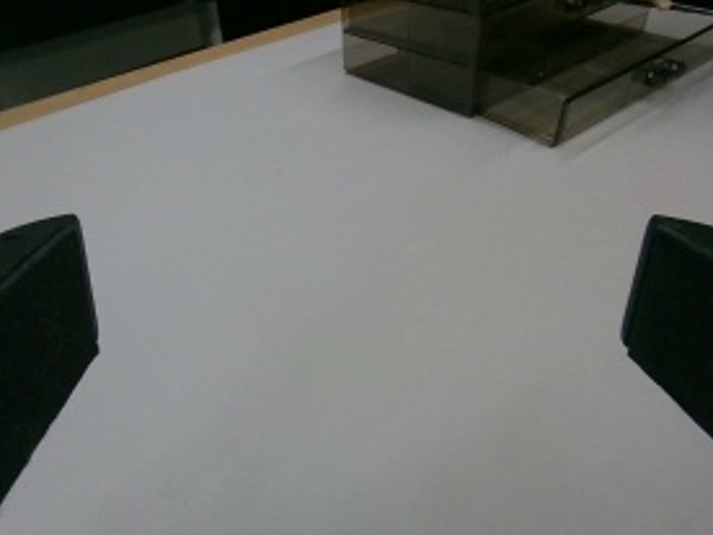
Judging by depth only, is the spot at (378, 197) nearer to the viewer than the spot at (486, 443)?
no
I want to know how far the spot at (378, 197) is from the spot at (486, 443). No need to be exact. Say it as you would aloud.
one hundred sixty-four millimetres
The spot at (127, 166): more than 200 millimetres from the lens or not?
yes
